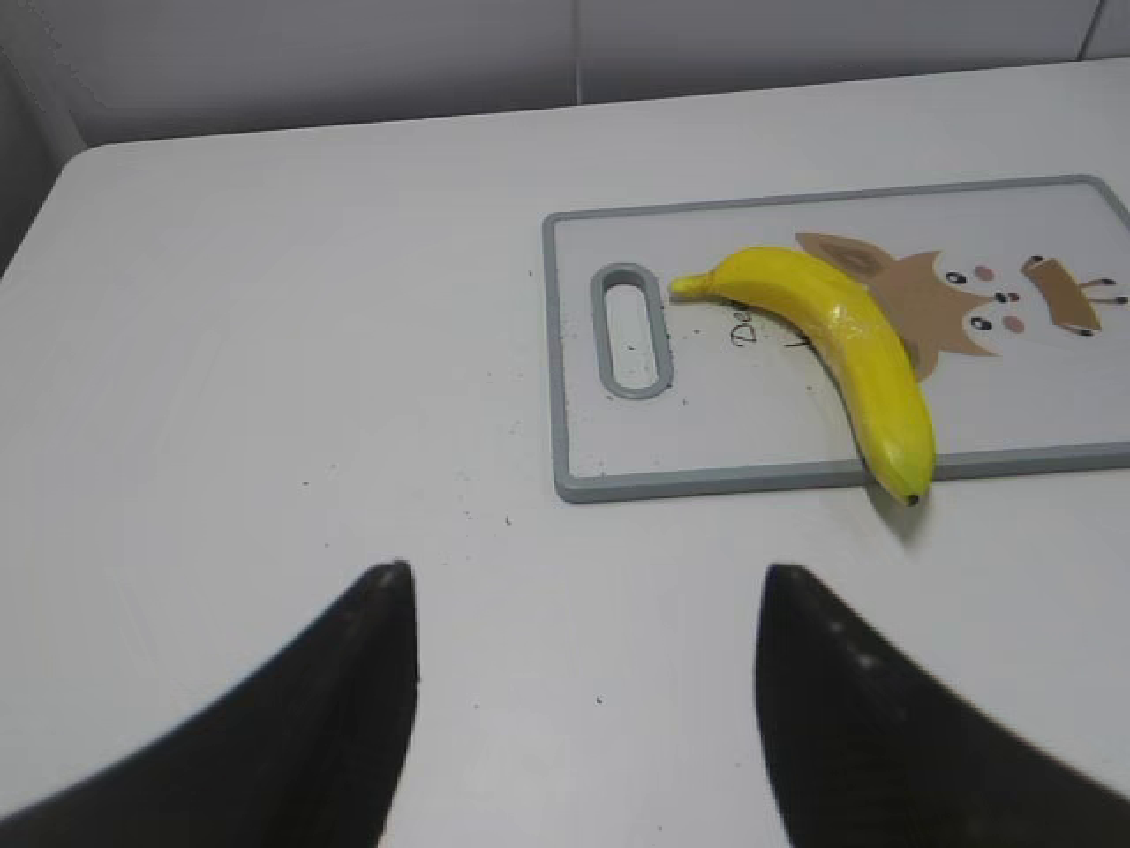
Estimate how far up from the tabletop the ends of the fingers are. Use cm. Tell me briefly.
The drop is 24.0 centimeters.

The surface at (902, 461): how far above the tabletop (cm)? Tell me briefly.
It's 3.1 centimeters up.

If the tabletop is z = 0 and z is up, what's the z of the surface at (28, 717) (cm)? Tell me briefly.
It's 0.0 centimeters up.

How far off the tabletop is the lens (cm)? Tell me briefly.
The camera is at 35.1 centimeters.

